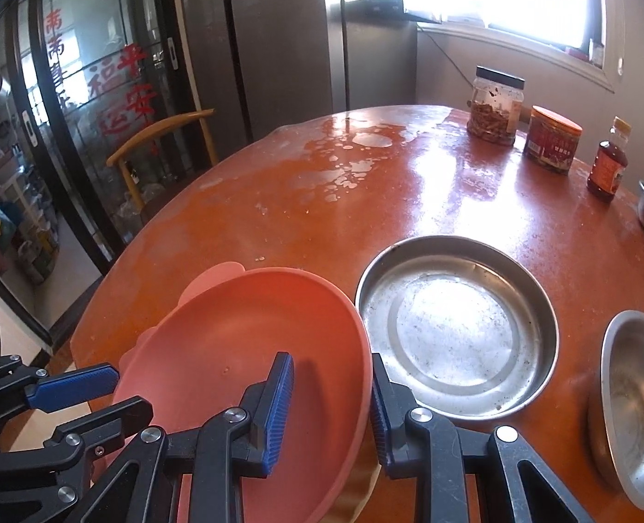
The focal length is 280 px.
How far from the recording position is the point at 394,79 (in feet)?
3.211

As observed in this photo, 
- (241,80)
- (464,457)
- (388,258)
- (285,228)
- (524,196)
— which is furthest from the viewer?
(241,80)

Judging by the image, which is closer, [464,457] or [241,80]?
[464,457]

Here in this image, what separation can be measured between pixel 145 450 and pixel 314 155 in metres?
0.372

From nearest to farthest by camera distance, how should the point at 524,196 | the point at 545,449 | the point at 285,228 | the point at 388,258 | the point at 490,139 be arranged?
1. the point at 545,449
2. the point at 388,258
3. the point at 285,228
4. the point at 524,196
5. the point at 490,139

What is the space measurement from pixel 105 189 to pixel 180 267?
1.459 meters

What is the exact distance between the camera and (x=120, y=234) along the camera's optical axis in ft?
4.415

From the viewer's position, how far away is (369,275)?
0.181 m

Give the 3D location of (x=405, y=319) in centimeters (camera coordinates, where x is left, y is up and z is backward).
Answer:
(-5.5, -3.7, -17.7)

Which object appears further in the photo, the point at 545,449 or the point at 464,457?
the point at 545,449

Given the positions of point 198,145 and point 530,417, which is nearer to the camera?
point 530,417

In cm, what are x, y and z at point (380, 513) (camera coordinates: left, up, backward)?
(-2.8, -12.2, -9.6)

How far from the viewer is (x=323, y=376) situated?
12.1cm

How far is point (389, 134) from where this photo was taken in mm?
422

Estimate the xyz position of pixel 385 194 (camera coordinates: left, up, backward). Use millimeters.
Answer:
(-65, 70, -287)

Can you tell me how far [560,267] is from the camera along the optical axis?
199mm

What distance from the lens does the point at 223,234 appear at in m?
0.259

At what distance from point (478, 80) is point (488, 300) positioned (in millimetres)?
432

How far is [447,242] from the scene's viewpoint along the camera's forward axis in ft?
0.667

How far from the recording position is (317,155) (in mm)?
368

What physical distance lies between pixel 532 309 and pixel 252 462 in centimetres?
19.7

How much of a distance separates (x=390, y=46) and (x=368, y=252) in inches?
42.15

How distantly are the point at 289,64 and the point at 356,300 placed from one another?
947mm
